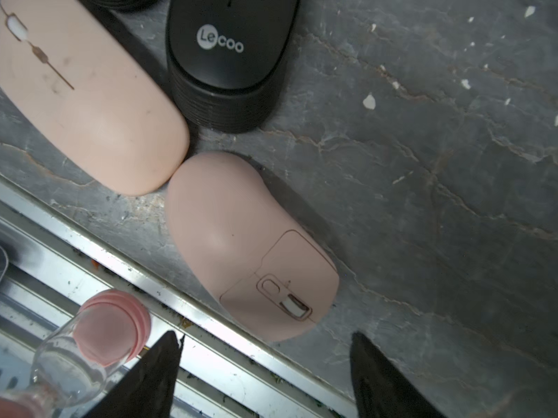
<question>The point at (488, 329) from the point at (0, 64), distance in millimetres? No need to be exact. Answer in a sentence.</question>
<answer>They're about 310 mm apart.</answer>
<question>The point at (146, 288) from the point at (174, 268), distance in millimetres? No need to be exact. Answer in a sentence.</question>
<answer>They're about 21 mm apart.</answer>
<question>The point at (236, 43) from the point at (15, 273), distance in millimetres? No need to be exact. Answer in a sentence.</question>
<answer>They're about 183 mm apart.</answer>
